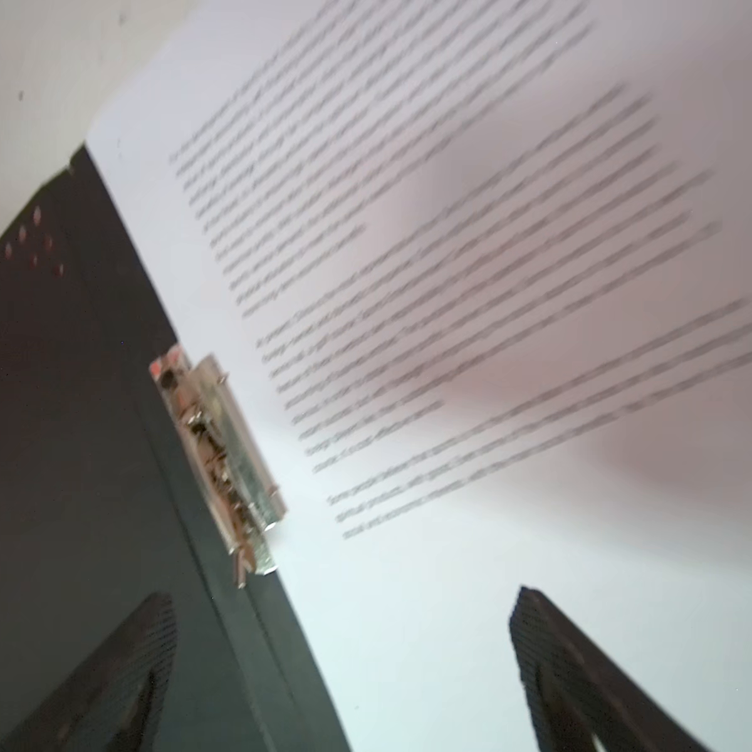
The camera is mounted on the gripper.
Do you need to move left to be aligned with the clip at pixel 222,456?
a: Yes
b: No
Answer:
a
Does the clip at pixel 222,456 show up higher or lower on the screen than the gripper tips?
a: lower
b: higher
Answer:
b
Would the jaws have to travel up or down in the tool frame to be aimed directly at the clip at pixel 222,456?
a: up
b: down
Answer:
b
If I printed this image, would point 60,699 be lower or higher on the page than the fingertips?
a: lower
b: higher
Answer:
a
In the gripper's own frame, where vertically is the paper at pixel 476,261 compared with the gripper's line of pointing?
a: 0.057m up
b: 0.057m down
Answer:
a
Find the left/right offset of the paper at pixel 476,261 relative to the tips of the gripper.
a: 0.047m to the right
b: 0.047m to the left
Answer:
a
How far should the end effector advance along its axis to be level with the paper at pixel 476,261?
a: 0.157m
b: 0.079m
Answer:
b
